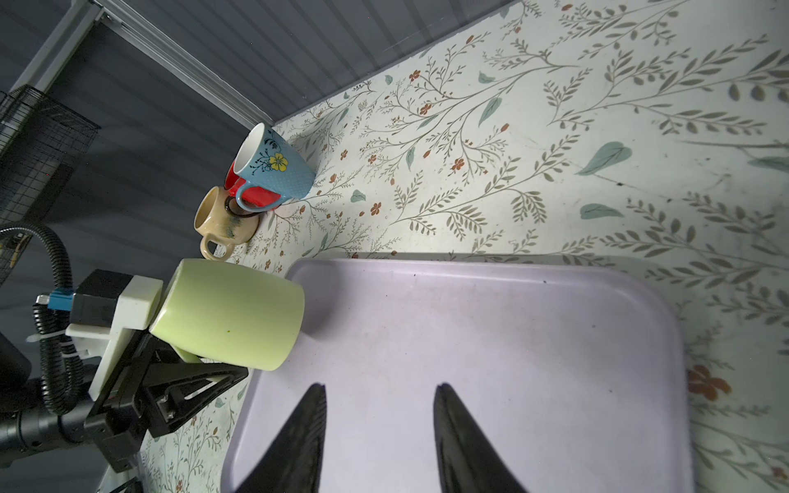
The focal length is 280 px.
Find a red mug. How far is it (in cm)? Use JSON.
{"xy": [261, 197], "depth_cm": 44.5}
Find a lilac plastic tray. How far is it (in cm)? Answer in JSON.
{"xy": [554, 346], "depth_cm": 17.2}
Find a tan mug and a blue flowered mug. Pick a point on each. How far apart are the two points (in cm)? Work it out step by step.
Tan mug: pixel (228, 230), depth ≈ 49.7 cm
Blue flowered mug: pixel (272, 168), depth ≈ 40.3 cm
Difference across the image ≈ 14.1 cm
Depth difference = 49.7 - 40.3 = 9.4 cm
Straight-line distance = √(difference across the image² + depth difference²) = √(14.1² + 9.4²) = 16.9 cm
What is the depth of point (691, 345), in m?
0.14
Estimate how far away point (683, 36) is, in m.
0.19
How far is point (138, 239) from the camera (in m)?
0.62
